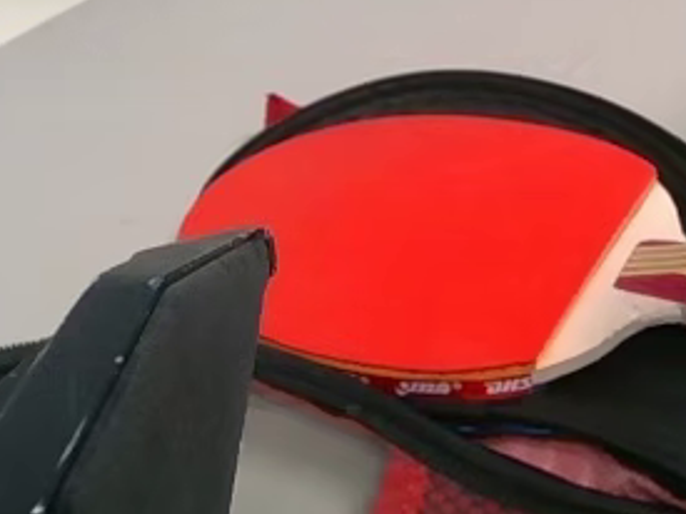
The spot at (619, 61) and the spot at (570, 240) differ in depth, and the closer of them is the spot at (570, 240).
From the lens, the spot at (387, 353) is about 283 millimetres away.
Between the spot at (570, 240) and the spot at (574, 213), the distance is 15 millimetres.
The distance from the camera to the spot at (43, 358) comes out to 74 millimetres.
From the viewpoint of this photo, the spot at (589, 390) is 265 millimetres away.
